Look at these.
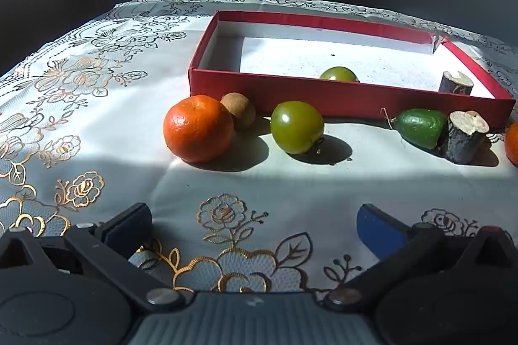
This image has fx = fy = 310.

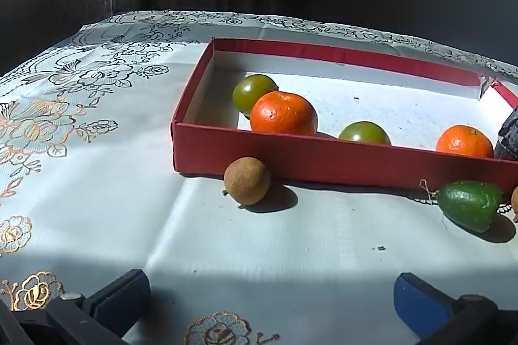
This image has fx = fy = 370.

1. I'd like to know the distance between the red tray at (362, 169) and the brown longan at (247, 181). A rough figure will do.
~7 cm
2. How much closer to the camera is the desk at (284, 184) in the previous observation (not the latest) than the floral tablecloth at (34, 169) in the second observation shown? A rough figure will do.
3 cm
